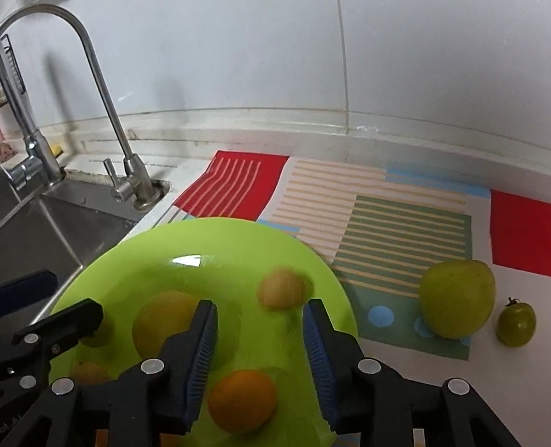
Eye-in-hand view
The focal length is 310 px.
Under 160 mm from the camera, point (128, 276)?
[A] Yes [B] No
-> B
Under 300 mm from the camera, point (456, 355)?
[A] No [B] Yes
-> B
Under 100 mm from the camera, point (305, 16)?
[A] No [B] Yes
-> A
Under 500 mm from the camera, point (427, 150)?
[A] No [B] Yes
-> B
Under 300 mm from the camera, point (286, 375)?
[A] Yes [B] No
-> A
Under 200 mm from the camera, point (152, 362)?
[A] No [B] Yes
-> B
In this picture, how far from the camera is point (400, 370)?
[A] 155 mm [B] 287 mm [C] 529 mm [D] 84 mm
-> A
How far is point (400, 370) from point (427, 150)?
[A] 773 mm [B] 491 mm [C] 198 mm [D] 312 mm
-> C
